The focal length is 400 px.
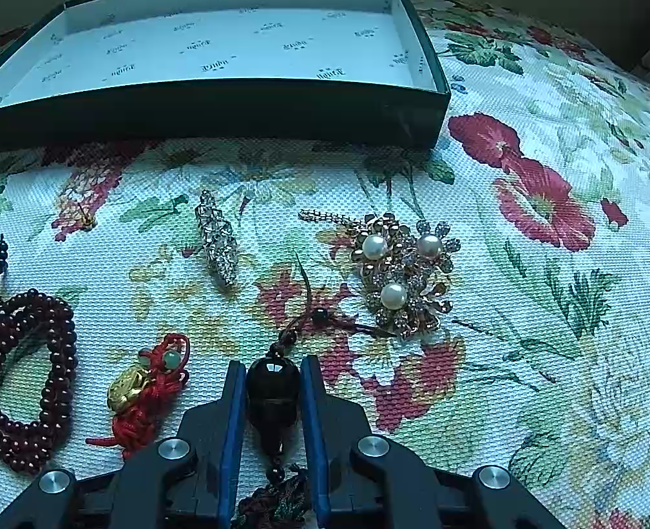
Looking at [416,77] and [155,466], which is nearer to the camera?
[155,466]

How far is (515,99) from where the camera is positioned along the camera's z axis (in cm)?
23.5

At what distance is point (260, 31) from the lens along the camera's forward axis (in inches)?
10.50

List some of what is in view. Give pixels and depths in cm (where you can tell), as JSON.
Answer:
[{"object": "pearl brooch", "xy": [405, 275], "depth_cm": 13.9}, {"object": "rhinestone clip", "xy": [218, 243], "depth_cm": 14.7}, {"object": "green-walled box", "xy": [192, 117], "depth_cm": 18.1}, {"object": "dark red bead bracelet", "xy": [24, 378]}, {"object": "black drop-shaped pendant", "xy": [272, 408], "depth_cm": 10.7}]

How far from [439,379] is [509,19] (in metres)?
0.477

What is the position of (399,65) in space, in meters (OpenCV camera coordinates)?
(0.054, -0.134, 0.242)

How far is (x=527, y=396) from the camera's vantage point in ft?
0.420

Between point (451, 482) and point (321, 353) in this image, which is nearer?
point (451, 482)

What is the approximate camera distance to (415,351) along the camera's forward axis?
13.6 centimetres

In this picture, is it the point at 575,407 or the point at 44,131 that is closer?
the point at 575,407

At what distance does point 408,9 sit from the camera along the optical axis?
23.6 centimetres

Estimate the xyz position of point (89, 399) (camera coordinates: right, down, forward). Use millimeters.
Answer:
(-83, 49, 118)

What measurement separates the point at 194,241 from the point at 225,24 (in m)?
0.226

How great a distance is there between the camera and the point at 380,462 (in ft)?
0.230

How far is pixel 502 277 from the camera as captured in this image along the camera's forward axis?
0.155 meters

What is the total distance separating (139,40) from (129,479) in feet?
1.074

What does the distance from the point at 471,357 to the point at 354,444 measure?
77 mm

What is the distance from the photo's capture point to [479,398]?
12.7 cm
